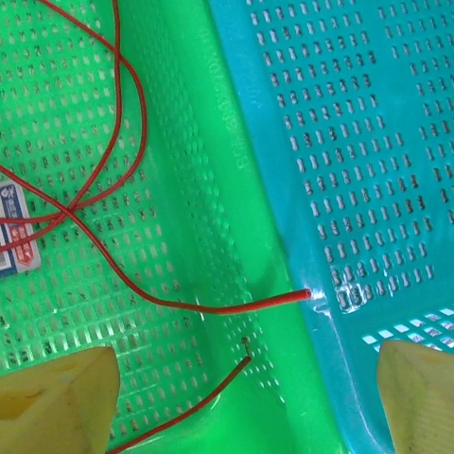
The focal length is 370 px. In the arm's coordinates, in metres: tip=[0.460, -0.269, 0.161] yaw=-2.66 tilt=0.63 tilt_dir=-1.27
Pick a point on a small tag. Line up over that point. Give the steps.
Small tag: pixel (1, 199)
Spot straight below the gripper: (220, 323)
Gap right in the image ≈ -0.127 m
Gap up in the image ≈ 0.073 m
Image right, in the arm's axes = (cos(yaw), sin(yaw)) = (cos(-2.66), sin(-2.66)) = (-0.886, -0.463)
Image up, in the arm's axes = (-sin(yaw), cos(yaw)) = (0.463, -0.886)
Move = gap right × image right + gap up × image up = -0.127 × (-0.886, -0.463) + 0.073 × (0.463, -0.886) = (0.146, -0.006) m
New position = tip + move = (0.460, -0.269) + (0.146, -0.006) = (0.606, -0.275) m
Distance to move = √(0.146² + (-0.006)²) = 0.146 m
Already lined up (within 0.02 m)? 0.146 ≥ 0.02, so no
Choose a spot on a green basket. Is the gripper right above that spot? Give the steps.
Green basket: pixel (24, 82)
Spot straight below the gripper: (220, 323)
Gap right in the image ≈ -0.119 m
Gap up in the image ≈ 0.146 m
Image right, in the arm's axes = (cos(yaw), sin(yaw)) = (cos(-2.66), sin(-2.66)) = (-0.886, -0.463)
Image up, in the arm's axes = (-sin(yaw), cos(yaw)) = (0.463, -0.886)
Move = gap right × image right + gap up × image up = -0.119 × (-0.886, -0.463) + 0.146 × (0.463, -0.886) = (0.173, -0.074) m
New position = tip + move = (0.460, -0.269) + (0.173, -0.074) = (0.633, -0.343) m
Distance to move = √(0.173² + (-0.074)²) = 0.188 m
Lined up (within 0.02 m)? 0.188 ≥ 0.02, so no
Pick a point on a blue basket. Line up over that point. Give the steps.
Blue basket: pixel (392, 111)
Spot straight below the gripper: (220, 323)
Gap right in the image ≈ 0.120 m
Gap up in the image ≈ 0.137 m
Image right, in the arm's axes = (cos(yaw), sin(yaw)) = (cos(-2.66), sin(-2.66)) = (-0.886, -0.463)
Image up, in the arm's axes = (-sin(yaw), cos(yaw)) = (0.463, -0.886)
Move = gap right × image right + gap up × image up = 0.120 × (-0.886, -0.463) + 0.137 × (0.463, -0.886) = (-0.043, -0.177) m
New position = tip + move = (0.460, -0.269) + (-0.043, -0.177) = (0.417, -0.446) m
Distance to move = √((-0.043)² + (-0.177)²) = 0.182 m
Already lined up (within 0.02 m)? 0.182 ≥ 0.02, so no
